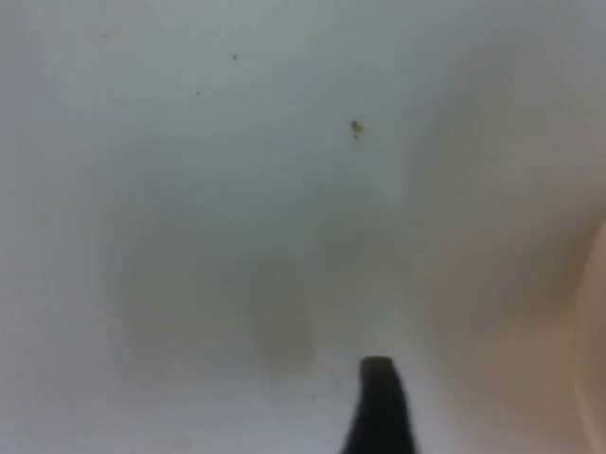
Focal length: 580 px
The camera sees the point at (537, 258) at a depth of 16.5 cm.
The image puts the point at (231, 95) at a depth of 12.9 cm.
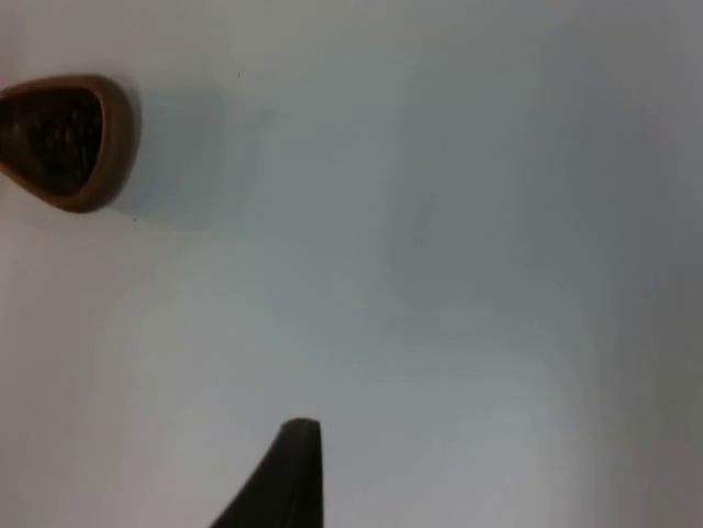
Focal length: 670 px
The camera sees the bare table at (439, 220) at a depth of 33.9 cm.
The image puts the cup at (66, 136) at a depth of 38.7 cm.
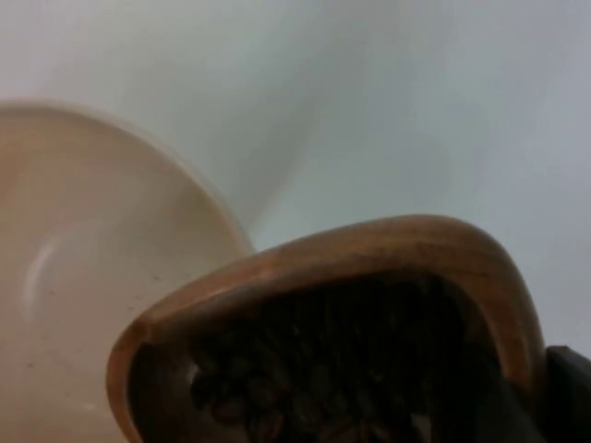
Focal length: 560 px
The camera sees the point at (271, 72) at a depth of 34.2 cm.
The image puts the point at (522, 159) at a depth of 35.1 cm.
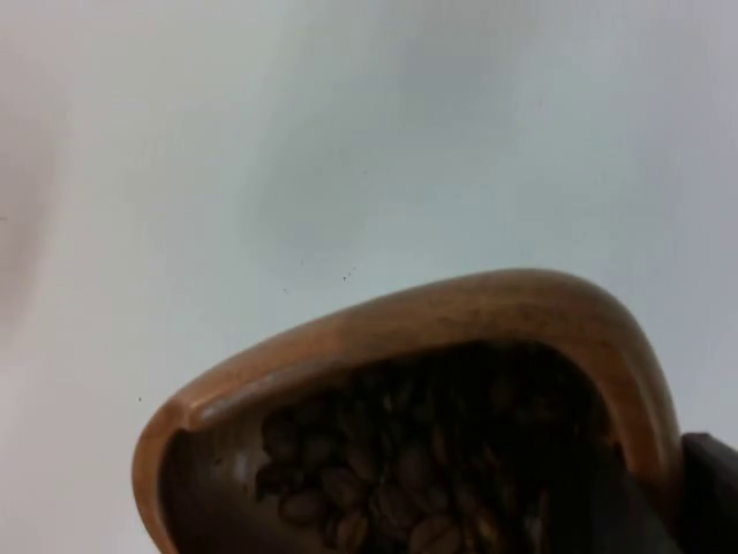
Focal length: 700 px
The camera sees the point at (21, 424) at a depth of 33.2 cm.
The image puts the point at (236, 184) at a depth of 31.8 cm.
